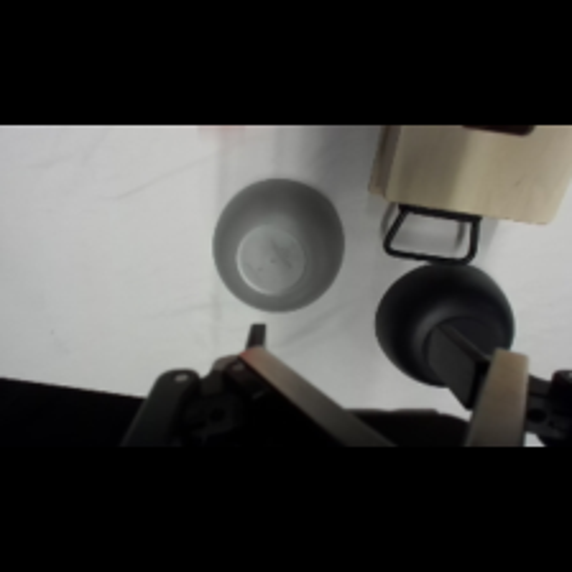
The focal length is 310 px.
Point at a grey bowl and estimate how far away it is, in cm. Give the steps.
Location: (279, 246)
Edges: (279, 180), (279, 310)
Size in pixels = 310 - 180 = 130 px
True size ~ 16.0 cm
Depth = focal length * true size / size in pixels = 310 * 16.0 / 130 = 38.2 cm
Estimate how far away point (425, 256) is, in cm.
36.9
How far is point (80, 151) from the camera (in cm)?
39.6
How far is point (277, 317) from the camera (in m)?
0.455
